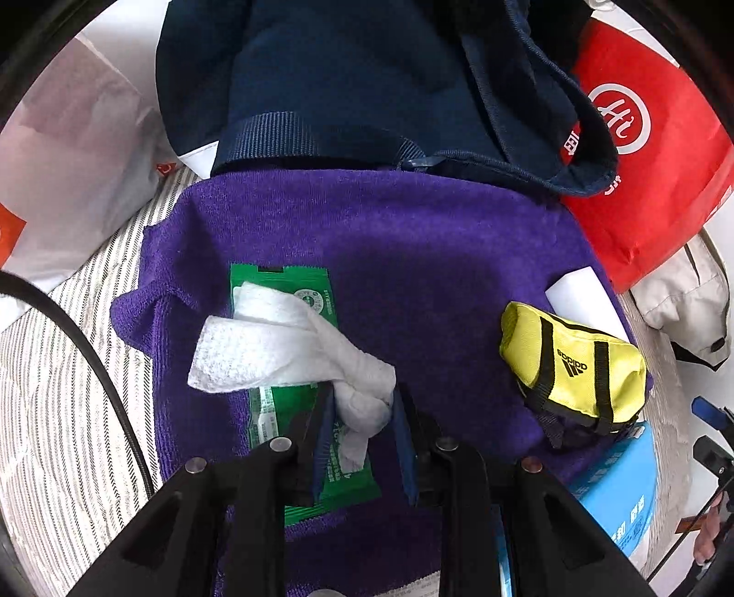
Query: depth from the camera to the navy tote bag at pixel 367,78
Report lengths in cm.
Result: 15.3
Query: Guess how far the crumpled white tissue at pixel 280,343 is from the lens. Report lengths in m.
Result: 0.104
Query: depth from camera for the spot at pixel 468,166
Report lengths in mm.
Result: 171
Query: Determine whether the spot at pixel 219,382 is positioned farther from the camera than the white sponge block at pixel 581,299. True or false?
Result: false
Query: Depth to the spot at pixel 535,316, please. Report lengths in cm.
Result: 15.0
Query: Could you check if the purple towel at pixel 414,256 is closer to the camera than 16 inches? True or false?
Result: true
